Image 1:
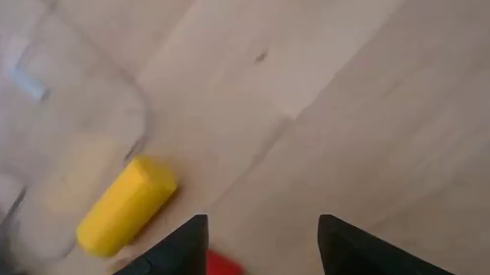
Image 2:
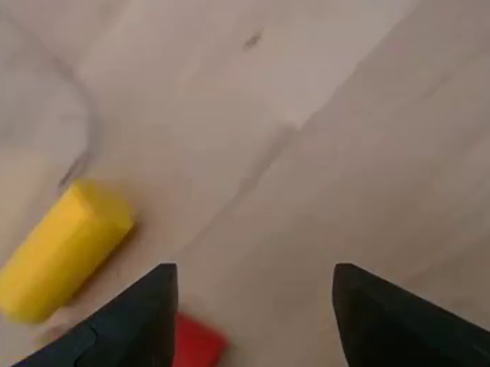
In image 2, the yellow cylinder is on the left.
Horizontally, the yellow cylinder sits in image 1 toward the left.
